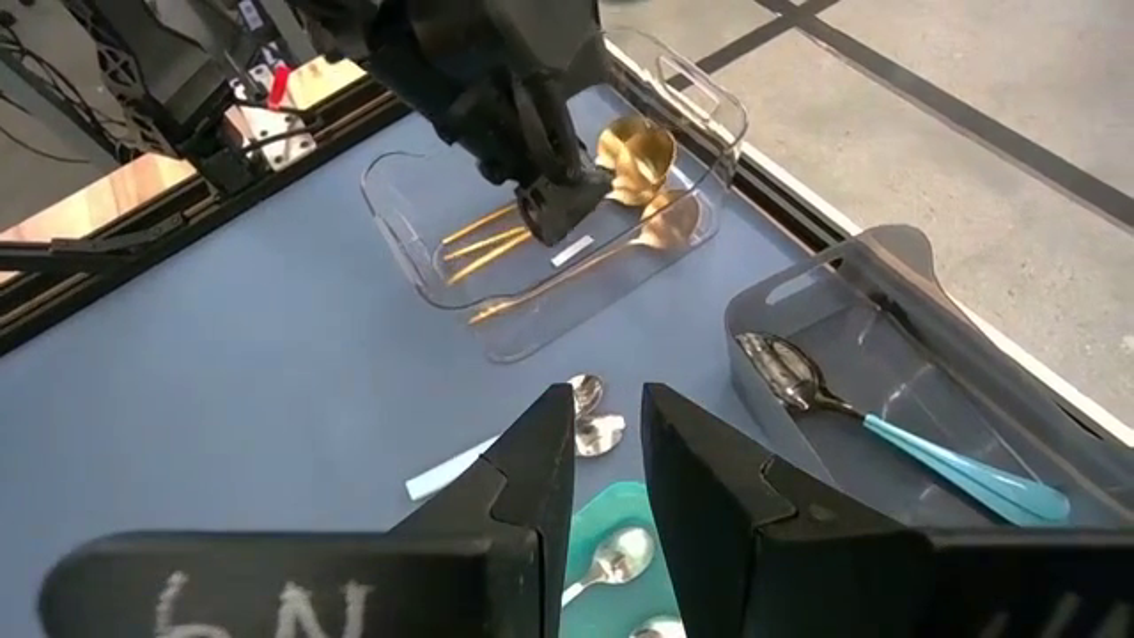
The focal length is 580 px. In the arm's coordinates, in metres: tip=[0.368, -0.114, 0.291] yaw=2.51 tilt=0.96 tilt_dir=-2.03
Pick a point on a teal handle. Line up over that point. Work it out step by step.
Teal handle: pixel (877, 426)
Spot straight below the gripper: (689, 605)
Gap right in the image ≈ 0.126 m
Gap up in the image ≈ 0.095 m
Image right, in the arm's axes = (cos(yaw), sin(yaw)) = (cos(2.51), sin(2.51)) = (-0.807, 0.590)
Image up, in the arm's axes = (-sin(yaw), cos(yaw)) = (-0.590, -0.807)
Move = gap right × image right + gap up × image up = 0.126 × (-0.807, 0.590) + 0.095 × (-0.590, -0.807) = (-0.158, -0.002) m
Target = tip + move = (0.368, -0.114) + (-0.158, -0.002) = (0.210, -0.116) m
Length of the move = √((-0.158)² + (-0.002)²) = 0.158 m
Lined up already (within 0.02 m)? 0.158 ≥ 0.02, so no
